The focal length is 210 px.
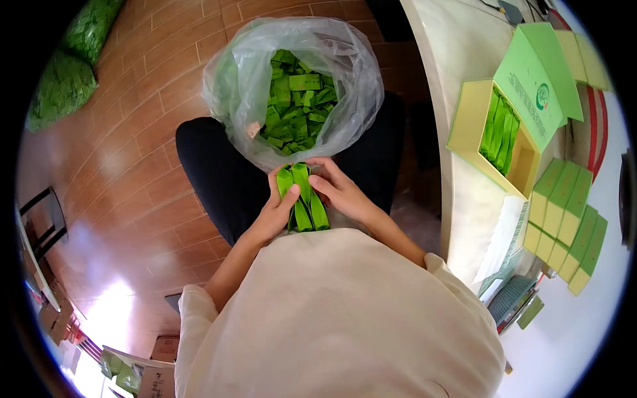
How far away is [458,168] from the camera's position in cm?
28.5

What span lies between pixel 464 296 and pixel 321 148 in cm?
41.9

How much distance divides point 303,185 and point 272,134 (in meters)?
0.392

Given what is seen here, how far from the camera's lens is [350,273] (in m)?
0.251

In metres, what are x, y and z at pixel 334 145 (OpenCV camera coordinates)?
(0.023, -0.130, 0.476)

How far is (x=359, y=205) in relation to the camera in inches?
12.31

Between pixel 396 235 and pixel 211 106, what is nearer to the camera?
pixel 396 235

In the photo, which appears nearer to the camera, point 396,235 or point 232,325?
point 232,325

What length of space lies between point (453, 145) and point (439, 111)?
0.059m

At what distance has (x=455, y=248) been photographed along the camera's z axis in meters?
0.357

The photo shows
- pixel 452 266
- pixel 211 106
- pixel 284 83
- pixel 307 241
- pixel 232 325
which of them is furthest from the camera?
pixel 284 83

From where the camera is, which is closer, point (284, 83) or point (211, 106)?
point (211, 106)

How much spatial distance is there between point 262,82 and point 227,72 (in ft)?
0.476

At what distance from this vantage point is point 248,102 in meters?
0.430

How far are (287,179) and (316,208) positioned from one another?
0.066m

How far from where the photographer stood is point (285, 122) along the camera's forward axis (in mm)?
624

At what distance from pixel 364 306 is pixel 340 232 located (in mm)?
131

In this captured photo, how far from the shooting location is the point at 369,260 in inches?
10.52

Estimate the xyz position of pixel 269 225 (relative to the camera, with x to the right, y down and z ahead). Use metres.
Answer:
(-0.088, 0.040, 0.313)

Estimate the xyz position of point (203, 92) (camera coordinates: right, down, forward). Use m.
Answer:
(-0.347, -0.305, 0.445)

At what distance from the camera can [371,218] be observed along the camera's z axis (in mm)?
313

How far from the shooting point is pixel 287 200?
315 millimetres

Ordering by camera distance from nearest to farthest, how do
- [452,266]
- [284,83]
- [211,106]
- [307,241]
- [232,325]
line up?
[232,325], [307,241], [452,266], [211,106], [284,83]
